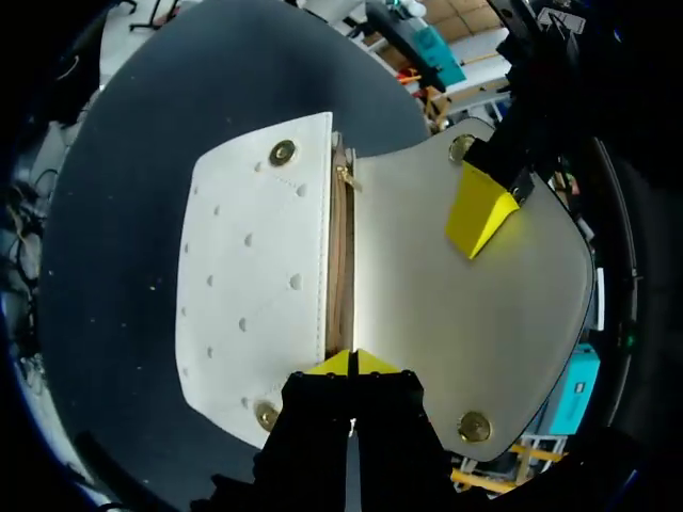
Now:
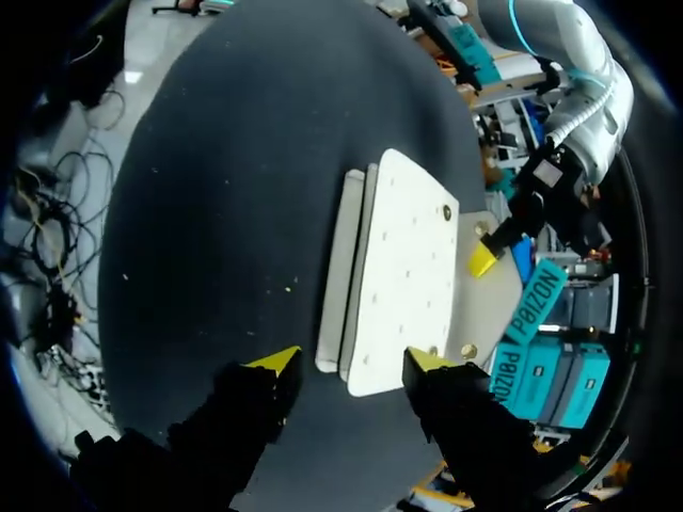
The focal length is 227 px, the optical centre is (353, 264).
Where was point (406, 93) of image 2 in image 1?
[318, 90]
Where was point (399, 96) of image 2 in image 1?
[307, 94]
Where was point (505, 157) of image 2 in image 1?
hidden
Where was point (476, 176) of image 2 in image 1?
hidden
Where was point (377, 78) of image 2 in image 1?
[279, 80]
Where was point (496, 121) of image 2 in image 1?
hidden
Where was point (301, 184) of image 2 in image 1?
[168, 192]
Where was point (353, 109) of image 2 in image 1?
[238, 114]
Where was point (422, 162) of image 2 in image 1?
hidden
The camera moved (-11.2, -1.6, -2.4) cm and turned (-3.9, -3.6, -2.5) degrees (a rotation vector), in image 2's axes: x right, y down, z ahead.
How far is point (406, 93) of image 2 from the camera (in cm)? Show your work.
Match in image 1: (318, 90)
Lens distortion: too large to triangulate
Depth ~ 28.7 cm
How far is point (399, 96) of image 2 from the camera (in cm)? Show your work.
Match in image 1: (307, 94)
Lens distortion: too large to triangulate
Depth ~ 27.3 cm
